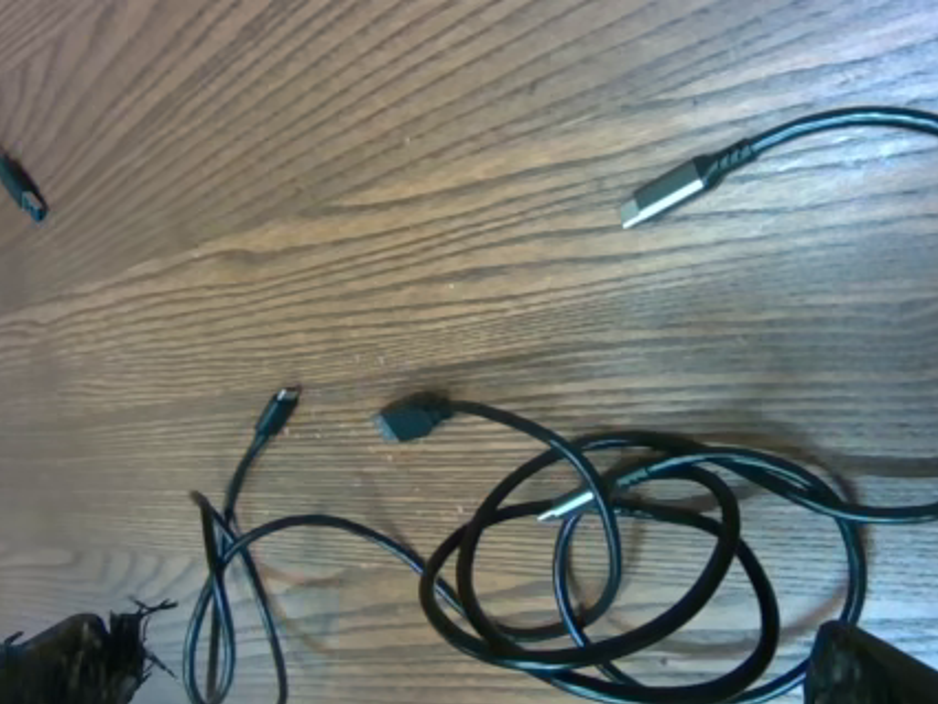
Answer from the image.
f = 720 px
* **gripper-frame vertical shift to the silver connector at <683, 183>:** Up: 39 millimeters.
* **the silver connector at <683, 183> left/right of gripper:** Right.
* **TCP approach offset of the silver connector at <683, 183>:** 150 millimeters.
